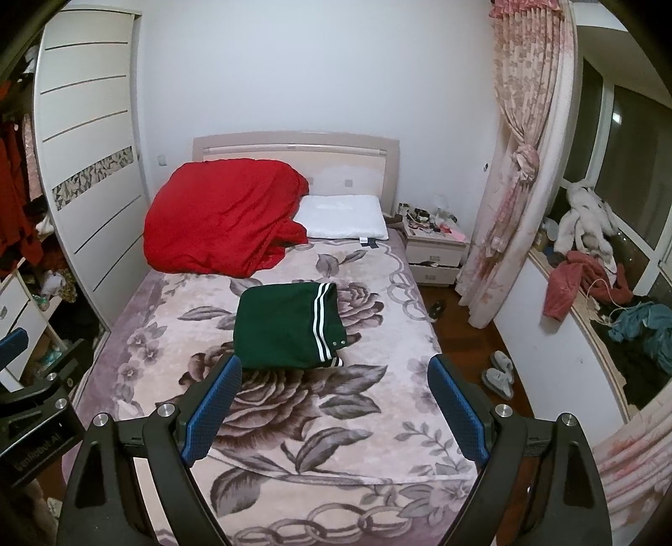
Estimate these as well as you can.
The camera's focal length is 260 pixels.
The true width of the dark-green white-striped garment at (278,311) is 34.7 centimetres.
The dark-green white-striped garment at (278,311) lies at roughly 80.1 centimetres from the camera.
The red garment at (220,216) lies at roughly 106.8 centimetres from the camera.
